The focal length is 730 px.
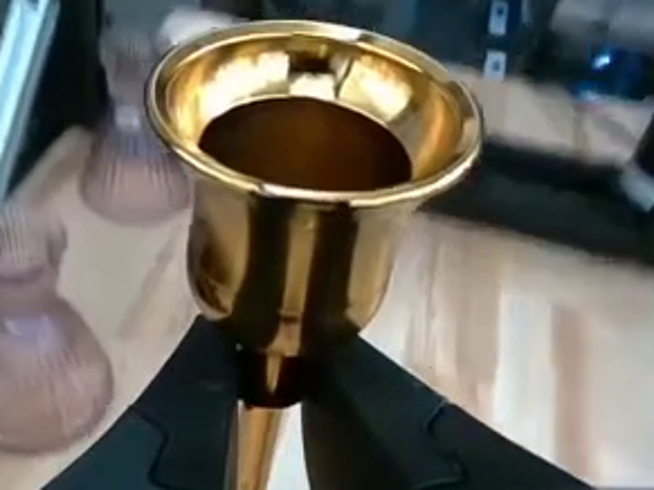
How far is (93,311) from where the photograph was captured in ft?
1.123

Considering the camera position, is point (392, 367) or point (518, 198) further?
point (518, 198)

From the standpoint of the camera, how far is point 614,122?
0.529 m

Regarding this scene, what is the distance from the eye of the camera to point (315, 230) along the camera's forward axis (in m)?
0.076

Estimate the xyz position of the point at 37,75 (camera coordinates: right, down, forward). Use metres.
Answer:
(-0.164, -0.096, 0.394)

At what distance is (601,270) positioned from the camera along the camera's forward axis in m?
0.425

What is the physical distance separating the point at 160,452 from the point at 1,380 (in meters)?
0.241

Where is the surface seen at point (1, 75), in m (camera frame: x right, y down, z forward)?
(-0.180, -0.094, 0.380)

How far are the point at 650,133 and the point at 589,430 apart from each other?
17.1 cm

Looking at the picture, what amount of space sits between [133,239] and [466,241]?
0.184 meters

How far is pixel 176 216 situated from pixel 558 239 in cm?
21.4

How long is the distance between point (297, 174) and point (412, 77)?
0.72 inches

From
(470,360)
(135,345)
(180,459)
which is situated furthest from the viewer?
(470,360)

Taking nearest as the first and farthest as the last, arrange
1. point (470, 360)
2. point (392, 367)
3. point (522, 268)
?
point (392, 367)
point (470, 360)
point (522, 268)

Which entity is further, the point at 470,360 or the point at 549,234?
the point at 549,234

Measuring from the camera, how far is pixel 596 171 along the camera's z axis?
0.460 m

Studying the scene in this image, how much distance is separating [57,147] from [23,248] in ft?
0.665

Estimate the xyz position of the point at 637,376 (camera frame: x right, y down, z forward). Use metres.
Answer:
(0.144, 0.062, 0.372)

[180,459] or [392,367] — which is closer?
[180,459]

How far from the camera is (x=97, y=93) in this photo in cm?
43.1

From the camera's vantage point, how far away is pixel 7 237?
24.5 cm

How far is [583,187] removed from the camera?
44.9 cm

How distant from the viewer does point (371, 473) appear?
7.6 cm
